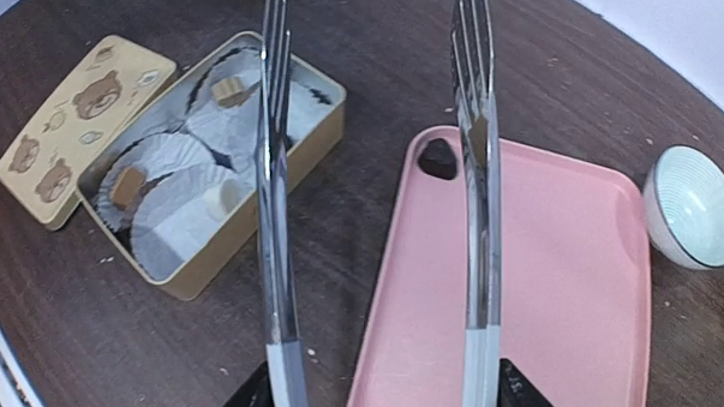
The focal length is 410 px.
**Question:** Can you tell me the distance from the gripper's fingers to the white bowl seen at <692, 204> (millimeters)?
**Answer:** My estimate: 359 millimeters.

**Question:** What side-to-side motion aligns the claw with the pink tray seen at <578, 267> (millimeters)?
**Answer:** 155 millimeters to the right, approximately.

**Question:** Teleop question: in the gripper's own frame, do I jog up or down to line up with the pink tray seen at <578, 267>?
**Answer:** The gripper should go down.

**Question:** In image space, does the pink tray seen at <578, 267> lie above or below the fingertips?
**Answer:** The pink tray seen at <578, 267> appears above the fingertips in the frame.

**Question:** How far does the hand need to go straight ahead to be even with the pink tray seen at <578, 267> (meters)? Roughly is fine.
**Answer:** It's 0.17 meters.

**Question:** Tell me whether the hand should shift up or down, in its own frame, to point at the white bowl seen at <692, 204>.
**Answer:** Move the gripper down.

